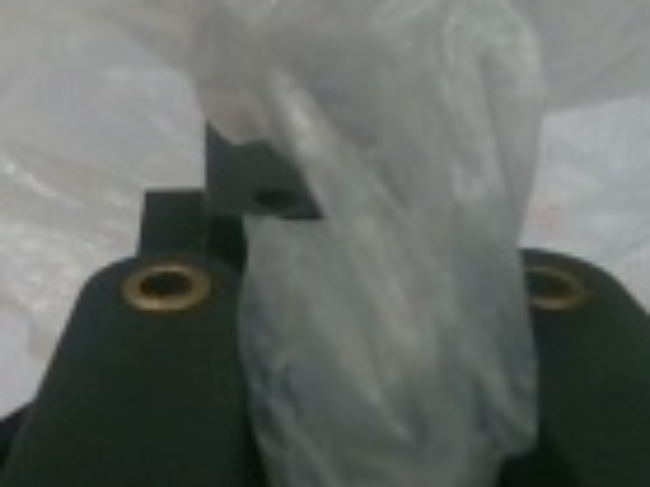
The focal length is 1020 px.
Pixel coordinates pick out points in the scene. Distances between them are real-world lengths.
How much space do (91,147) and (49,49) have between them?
14 millimetres

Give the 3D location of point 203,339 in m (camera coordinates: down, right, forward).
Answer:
(0.007, -0.009, 0.075)

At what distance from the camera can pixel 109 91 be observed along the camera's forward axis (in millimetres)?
129

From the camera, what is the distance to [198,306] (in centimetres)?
8.0

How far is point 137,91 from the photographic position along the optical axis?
12.7 centimetres

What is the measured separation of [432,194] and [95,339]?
30mm

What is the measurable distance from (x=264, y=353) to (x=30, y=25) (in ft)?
0.242

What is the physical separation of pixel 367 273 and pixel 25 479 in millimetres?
31

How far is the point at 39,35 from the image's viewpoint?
0.132m

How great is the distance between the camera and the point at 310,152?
3.46 inches

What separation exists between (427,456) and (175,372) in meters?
0.019

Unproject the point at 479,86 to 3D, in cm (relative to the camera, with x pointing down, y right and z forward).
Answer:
(-1.4, 1.4, 9.2)

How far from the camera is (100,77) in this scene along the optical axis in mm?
130

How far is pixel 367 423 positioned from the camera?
0.075 m

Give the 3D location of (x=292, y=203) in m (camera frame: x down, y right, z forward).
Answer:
(-0.004, -0.003, 0.089)

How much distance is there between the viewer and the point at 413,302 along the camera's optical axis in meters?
0.078

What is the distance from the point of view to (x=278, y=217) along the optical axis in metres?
0.088
